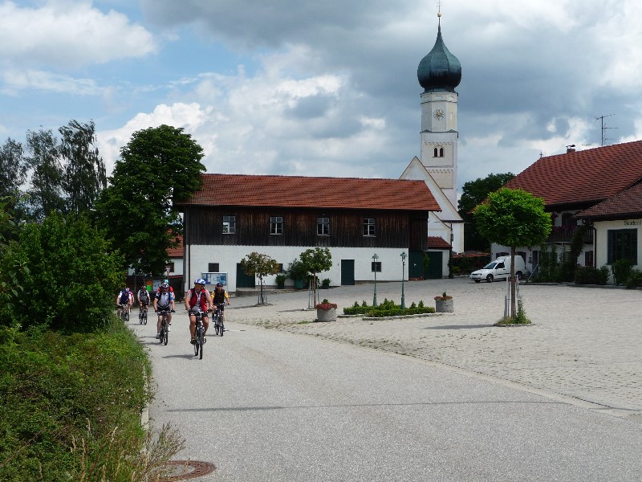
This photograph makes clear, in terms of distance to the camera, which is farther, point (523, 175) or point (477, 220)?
point (523, 175)

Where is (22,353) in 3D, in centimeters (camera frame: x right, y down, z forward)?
(-335, 127, 934)

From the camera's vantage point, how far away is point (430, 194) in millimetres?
61812

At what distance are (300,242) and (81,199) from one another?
20.4 metres

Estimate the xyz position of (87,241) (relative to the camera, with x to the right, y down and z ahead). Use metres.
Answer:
(-4.55, 0.01, 16.20)

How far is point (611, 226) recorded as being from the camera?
4506cm

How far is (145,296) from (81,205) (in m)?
37.7

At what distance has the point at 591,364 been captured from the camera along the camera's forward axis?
1586 centimetres

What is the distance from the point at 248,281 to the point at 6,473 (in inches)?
2033

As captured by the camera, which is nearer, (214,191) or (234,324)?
(234,324)

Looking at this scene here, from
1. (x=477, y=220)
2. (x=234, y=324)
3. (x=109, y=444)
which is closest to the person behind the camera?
(x=109, y=444)

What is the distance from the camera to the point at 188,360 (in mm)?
17719

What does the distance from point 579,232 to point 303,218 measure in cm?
1918

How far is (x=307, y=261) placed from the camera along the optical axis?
44.4m

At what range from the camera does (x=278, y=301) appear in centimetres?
4825

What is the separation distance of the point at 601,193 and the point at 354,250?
17.3 m

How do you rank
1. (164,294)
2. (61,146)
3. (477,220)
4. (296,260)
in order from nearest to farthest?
(164,294), (477,220), (296,260), (61,146)

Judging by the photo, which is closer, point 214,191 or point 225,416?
point 225,416

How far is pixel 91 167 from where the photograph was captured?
69.1m

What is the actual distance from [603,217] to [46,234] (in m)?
35.7

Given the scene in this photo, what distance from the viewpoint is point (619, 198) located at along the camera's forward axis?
46906 millimetres

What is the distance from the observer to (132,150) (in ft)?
182

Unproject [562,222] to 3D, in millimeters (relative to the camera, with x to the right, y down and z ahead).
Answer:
(15820, -1233, 54438)
